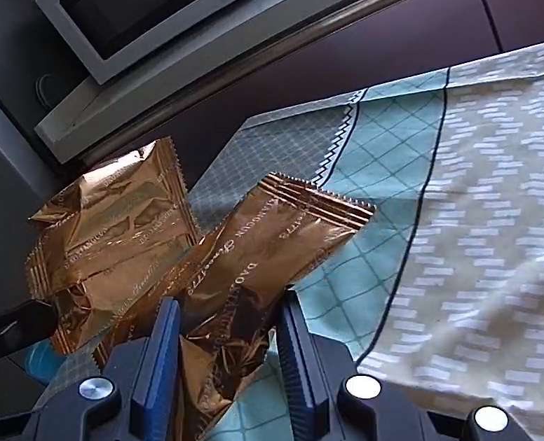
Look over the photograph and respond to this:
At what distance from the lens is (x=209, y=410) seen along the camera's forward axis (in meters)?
0.113

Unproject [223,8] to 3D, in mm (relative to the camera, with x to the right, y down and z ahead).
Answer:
(-83, -392, 722)

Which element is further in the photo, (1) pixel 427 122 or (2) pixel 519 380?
(1) pixel 427 122

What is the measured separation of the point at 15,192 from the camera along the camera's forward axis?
25.14 inches

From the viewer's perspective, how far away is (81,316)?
0.638ft

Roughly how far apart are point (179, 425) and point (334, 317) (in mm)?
132

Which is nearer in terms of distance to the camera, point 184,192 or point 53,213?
point 53,213

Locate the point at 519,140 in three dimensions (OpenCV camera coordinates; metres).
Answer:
(0.164, -0.050, 0.245)

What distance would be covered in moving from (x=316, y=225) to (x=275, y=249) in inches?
0.56

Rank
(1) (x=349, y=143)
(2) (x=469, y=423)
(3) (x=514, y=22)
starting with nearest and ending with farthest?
(2) (x=469, y=423)
(1) (x=349, y=143)
(3) (x=514, y=22)

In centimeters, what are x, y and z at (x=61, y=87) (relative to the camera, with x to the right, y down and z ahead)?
(-43.1, -27.5, 78.2)

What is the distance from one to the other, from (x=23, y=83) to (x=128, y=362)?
798 millimetres

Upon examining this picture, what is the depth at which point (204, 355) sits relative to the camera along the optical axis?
11.7cm

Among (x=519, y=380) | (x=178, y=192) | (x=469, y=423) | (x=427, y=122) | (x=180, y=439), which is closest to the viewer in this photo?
(x=469, y=423)

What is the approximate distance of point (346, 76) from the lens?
613 mm

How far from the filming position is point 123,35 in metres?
0.766

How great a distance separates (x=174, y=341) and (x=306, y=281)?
0.547ft

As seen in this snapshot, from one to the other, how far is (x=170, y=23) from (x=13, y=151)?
37.9cm

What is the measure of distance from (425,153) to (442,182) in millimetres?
38

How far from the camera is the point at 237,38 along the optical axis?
580mm

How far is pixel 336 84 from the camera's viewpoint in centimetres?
62.1

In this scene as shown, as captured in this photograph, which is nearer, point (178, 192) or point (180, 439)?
point (180, 439)

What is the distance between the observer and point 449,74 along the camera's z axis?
13.12 inches
